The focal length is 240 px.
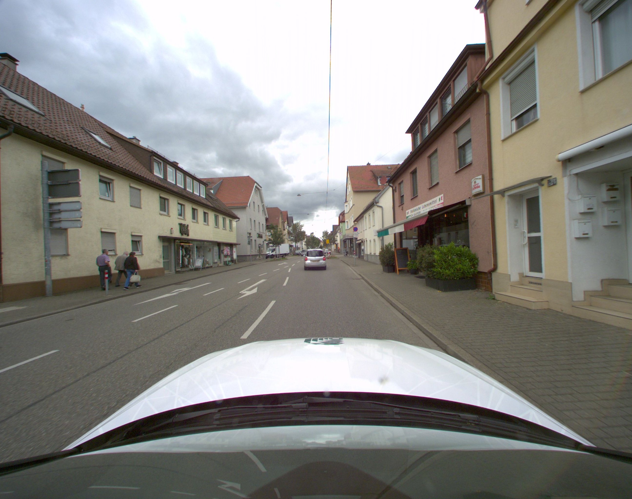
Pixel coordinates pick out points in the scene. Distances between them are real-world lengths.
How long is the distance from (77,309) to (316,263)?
1194cm

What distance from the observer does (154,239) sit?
15.2 m

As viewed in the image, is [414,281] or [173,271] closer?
[414,281]

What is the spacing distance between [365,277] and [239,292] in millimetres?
5926

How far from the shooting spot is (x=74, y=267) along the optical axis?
1005 centimetres

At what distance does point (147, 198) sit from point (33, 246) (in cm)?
670

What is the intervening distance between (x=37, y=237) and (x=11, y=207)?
121 centimetres

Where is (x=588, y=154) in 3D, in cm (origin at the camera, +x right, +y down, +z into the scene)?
(467, -161, 412)

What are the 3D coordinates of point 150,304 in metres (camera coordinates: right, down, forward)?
(-5.39, 1.76, 7.51)

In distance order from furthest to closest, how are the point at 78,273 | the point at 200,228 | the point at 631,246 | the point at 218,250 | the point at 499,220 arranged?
the point at 218,250 > the point at 200,228 > the point at 78,273 > the point at 499,220 > the point at 631,246

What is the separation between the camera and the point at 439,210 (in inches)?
362

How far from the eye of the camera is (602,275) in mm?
4350

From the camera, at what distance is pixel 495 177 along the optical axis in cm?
617

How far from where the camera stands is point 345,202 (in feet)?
144

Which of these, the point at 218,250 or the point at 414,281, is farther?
the point at 218,250

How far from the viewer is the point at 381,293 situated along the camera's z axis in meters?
7.82

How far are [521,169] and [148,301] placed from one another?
11232 millimetres

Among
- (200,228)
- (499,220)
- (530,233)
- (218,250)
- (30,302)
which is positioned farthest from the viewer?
(218,250)

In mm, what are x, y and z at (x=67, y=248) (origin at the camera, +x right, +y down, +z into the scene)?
(-10614, 12, 9934)

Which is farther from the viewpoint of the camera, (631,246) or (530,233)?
(530,233)

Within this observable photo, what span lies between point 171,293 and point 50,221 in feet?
16.6

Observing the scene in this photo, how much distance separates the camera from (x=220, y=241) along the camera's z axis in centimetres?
2528

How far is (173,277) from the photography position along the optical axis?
587 inches
